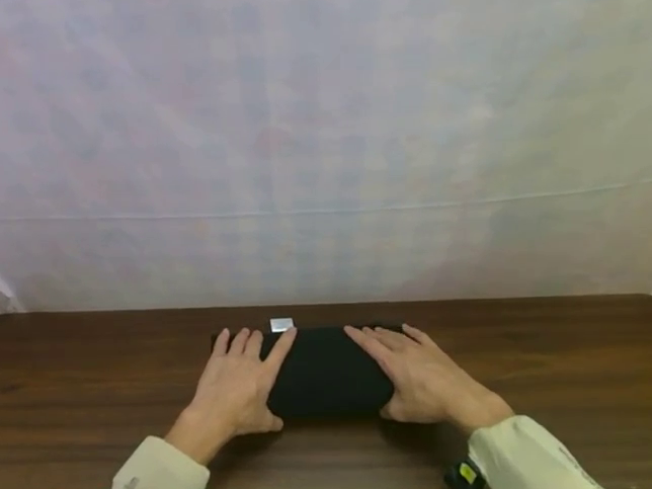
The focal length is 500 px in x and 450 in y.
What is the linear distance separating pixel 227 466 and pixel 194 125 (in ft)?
1.323

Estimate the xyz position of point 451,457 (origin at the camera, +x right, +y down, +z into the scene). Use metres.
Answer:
(0.133, 0.256, 0.569)

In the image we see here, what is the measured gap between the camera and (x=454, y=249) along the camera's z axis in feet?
2.170

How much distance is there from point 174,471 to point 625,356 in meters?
0.581

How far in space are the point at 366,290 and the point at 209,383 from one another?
29.1 cm

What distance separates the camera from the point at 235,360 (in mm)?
541

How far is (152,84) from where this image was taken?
0.432 m

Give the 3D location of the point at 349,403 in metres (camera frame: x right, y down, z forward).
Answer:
(0.026, 0.211, 0.607)

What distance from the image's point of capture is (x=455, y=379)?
0.519m

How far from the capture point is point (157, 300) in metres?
0.696

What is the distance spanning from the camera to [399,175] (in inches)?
21.26

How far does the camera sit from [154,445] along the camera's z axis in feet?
1.415

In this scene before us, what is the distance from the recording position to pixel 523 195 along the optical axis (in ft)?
1.947

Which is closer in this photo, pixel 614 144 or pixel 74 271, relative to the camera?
pixel 614 144

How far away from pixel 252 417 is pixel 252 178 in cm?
27.4

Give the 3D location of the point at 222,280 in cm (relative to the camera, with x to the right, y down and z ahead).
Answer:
(-14.0, 5.5, 66.4)

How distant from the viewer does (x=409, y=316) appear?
2.496 ft

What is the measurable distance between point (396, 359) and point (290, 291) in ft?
0.671

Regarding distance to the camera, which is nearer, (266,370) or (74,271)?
(266,370)

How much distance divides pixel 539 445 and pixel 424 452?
157mm
